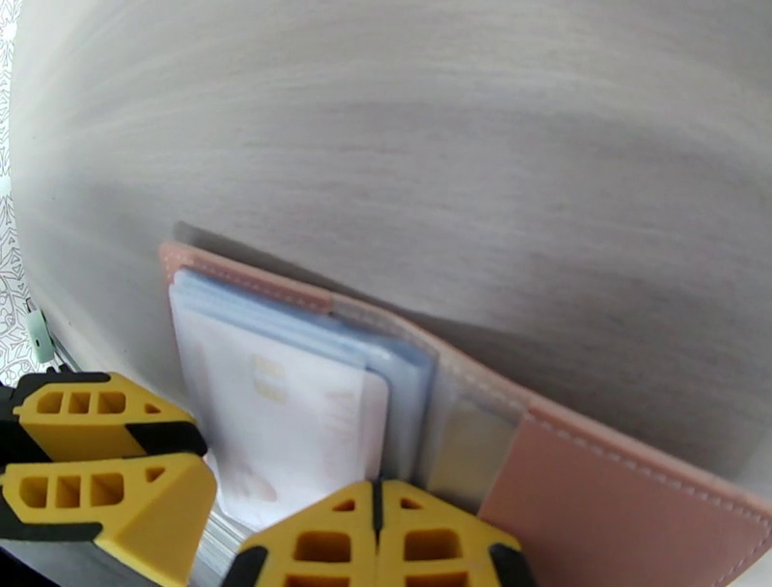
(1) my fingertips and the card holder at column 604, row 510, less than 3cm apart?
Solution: no
